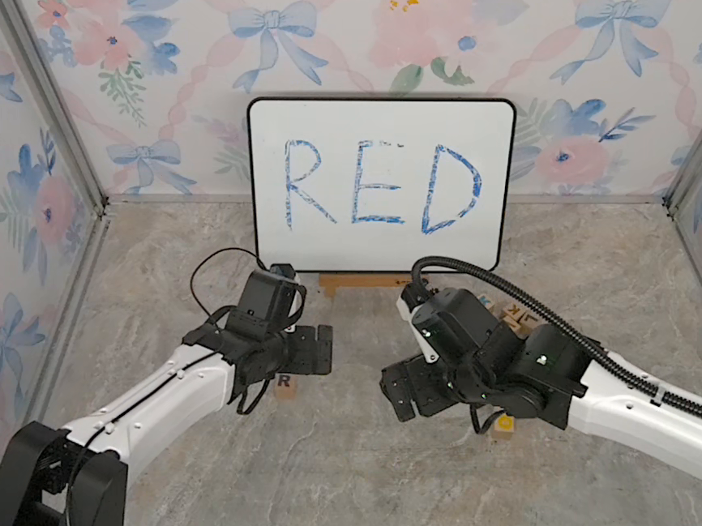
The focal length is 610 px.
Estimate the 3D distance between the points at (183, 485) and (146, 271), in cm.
41.7
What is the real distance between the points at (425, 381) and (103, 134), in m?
0.817
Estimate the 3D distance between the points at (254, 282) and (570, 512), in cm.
55.6
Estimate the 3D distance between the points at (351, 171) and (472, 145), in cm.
19.9
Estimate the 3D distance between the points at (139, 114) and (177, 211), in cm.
20.3
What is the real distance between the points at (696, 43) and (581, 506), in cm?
76.7
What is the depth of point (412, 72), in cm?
105.7
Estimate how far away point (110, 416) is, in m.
0.497
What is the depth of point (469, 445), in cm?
91.6
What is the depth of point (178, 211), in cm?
121.9
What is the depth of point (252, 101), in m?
0.934
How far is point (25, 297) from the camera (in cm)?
99.9
